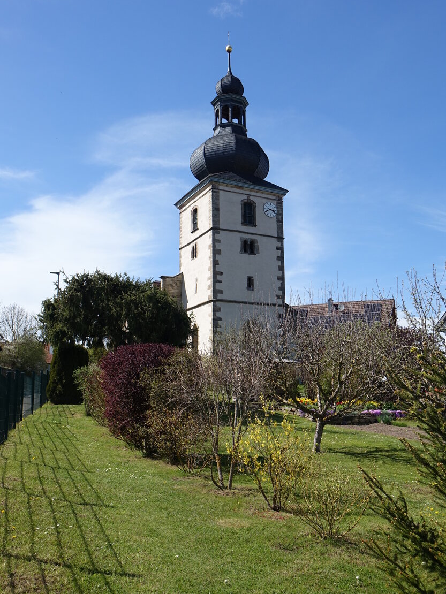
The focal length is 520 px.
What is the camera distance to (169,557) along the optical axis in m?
5.33

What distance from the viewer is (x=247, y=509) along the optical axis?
7303 millimetres

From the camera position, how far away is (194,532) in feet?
20.3

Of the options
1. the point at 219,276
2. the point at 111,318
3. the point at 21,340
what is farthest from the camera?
the point at 21,340

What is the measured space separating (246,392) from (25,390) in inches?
383

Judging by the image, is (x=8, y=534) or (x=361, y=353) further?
(x=361, y=353)

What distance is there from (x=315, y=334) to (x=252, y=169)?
24.5 meters

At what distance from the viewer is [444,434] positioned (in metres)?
3.28

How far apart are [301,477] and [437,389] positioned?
390 centimetres

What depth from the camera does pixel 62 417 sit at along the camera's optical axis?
16.7 m

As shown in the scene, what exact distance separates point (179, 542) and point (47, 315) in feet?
66.1

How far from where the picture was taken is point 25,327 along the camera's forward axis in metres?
52.4

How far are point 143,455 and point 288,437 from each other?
4616 mm

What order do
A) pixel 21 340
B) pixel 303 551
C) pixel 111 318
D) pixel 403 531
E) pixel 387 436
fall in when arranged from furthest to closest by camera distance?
1. pixel 21 340
2. pixel 111 318
3. pixel 387 436
4. pixel 303 551
5. pixel 403 531

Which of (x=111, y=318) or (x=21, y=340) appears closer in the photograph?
(x=111, y=318)

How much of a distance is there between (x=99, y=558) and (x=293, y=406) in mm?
8898

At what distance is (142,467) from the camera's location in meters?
9.83

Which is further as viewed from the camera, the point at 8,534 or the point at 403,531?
the point at 8,534

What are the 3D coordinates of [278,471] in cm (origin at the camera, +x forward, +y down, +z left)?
(714, 243, -77)

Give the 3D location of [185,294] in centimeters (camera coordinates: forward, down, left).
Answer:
(3672, -21, 266)

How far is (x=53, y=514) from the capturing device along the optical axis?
628 centimetres

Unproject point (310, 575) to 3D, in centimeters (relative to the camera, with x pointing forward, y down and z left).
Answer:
(506, 275, -87)

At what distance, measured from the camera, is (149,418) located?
10740 mm
